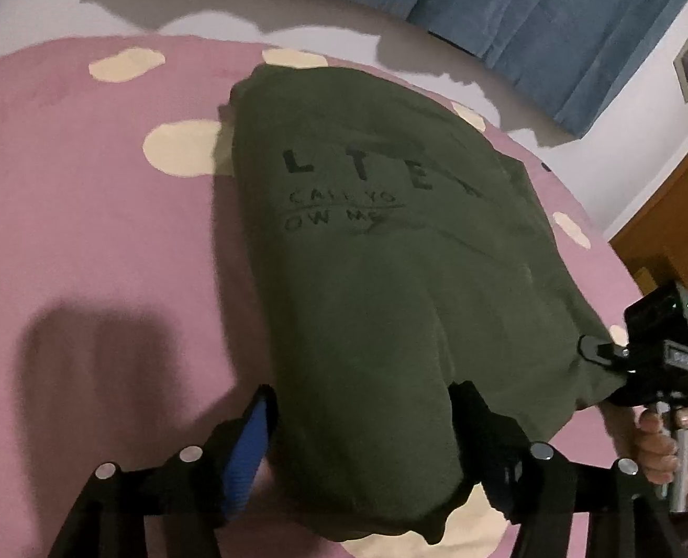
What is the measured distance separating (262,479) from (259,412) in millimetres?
31

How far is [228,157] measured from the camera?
21.5 centimetres

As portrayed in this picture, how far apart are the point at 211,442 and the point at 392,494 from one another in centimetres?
5.0

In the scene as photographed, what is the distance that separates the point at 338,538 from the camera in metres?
0.086

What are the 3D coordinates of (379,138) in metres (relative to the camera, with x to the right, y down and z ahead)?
(0.020, -0.083, 0.174)

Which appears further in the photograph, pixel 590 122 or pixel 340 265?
pixel 590 122

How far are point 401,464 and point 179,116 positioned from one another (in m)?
0.294

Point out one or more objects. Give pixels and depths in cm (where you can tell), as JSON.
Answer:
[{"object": "dark green T-shirt", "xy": [388, 271], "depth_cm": 10.3}, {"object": "pink bed cover", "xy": [74, 218]}]

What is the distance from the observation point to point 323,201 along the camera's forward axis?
4.72 inches

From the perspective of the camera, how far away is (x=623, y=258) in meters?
1.492

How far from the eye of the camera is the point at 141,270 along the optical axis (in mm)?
133

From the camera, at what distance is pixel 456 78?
735 millimetres

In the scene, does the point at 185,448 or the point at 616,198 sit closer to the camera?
the point at 185,448

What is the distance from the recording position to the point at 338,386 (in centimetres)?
8.1

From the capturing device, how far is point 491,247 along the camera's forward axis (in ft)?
0.512

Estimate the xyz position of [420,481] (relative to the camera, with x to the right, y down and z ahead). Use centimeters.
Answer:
(1.9, 5.1, 6.7)

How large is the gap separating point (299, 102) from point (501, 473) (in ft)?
0.686
